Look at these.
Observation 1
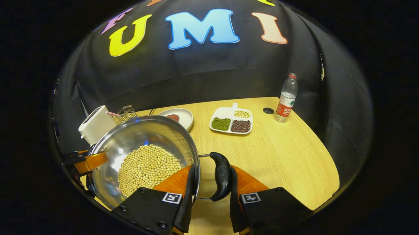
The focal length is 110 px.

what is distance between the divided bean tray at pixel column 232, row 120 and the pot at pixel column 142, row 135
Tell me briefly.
The distance is about 31.7 centimetres.
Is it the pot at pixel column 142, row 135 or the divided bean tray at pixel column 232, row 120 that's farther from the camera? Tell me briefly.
That would be the divided bean tray.
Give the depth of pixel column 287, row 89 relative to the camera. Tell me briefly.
Pixel column 287, row 89 sits about 30.8 centimetres away.
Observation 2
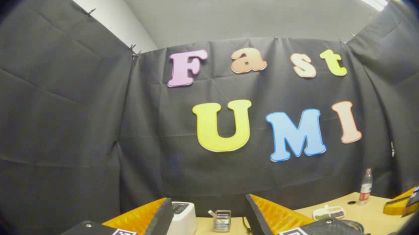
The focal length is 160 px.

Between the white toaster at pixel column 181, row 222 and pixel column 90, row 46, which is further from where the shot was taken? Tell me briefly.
I think pixel column 90, row 46.
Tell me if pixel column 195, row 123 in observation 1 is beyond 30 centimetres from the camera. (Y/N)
Y
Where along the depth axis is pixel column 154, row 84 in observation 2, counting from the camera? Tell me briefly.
It's about 116.6 centimetres away.
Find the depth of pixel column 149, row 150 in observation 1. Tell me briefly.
21.4 centimetres or so.
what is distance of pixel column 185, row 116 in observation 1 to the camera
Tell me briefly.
I'd estimate 49.0 centimetres.
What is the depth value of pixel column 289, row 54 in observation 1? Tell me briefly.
It's about 41.2 centimetres away.
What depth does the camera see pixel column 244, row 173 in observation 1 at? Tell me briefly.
Estimated at 10.4 centimetres.
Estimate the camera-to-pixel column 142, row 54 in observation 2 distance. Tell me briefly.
Approximately 135.5 centimetres.
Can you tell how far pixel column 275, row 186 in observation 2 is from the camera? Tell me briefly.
The depth is 82.4 centimetres.
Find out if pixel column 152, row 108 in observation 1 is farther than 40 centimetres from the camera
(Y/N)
Y
